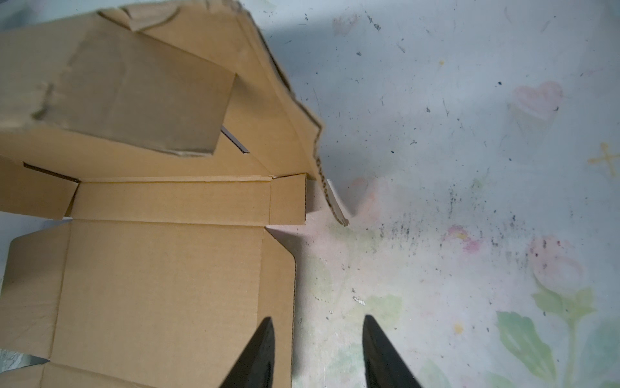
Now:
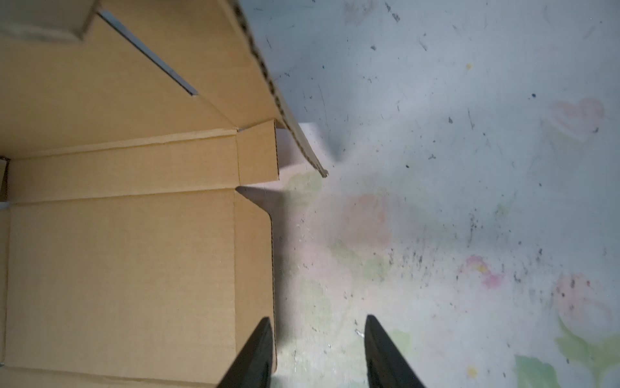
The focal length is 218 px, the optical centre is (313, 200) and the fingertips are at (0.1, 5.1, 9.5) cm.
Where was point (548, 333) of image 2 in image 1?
[525, 290]
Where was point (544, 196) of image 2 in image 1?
[514, 169]
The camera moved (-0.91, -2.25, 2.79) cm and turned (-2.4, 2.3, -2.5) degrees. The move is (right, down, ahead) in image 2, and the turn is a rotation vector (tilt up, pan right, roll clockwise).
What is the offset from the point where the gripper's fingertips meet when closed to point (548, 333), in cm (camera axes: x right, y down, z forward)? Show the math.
In image 1: (525, 290)
Lens distortion: small
With the camera's turn undone = (525, 290) rotated by (2.4, -2.3, 2.5) degrees = (502, 285)
Disparity in y = 285 - 333 = -48 px
Pixels from centre = 285 - 200 = 85 px
Depth = (focal length * move down - pixels from centre * move ahead) / disparity = (218 * (-2.25) - 85 * 2.79) / (-48) = (-490.5 - 237.15) / (-48) = -727.65 / (-48) = 15.2 cm
Right of the camera: about 16.5 cm
Down from the camera: about 8.7 cm
Offset = (right, down, depth) - fingertips = (16.5, 8.7, 15.2) - (0.1, 5.1, 9.5) = (16.4, 3.6, 5.7) cm
Between the fingers? no
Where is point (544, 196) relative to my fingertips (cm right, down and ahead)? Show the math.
In image 1: (514, 169)
Lens distortion: small
With the camera's turn undone = (514, 169) rotated by (2.4, -2.3, 2.5) degrees = (501, 169)
Disparity in x = 501 - 544 = -43 px
Pixels from centre = 501 - 313 = 188 px
Depth = (focal length * move right - pixels from centre * move ahead) / disparity = (218 * (-0.91) - 188 * 2.79) / (-43) = (-198.38 - 524.52) / (-43) = -722.9 / (-43) = 16.8 cm
Right of the camera = (x - centre x) * depth / focal length = (544 - 313) * 16.8 / 218 = 17.8 cm
Down from the camera = (y - centre y) * depth / focal length = (196 - 200) * 16.8 / 218 = -0.3 cm
Offset = (right, down, depth) - fingertips = (17.8, -0.3, 16.8) - (0.1, 5.1, 9.5) = (17.7, -5.4, 7.3) cm
Between the fingers? no
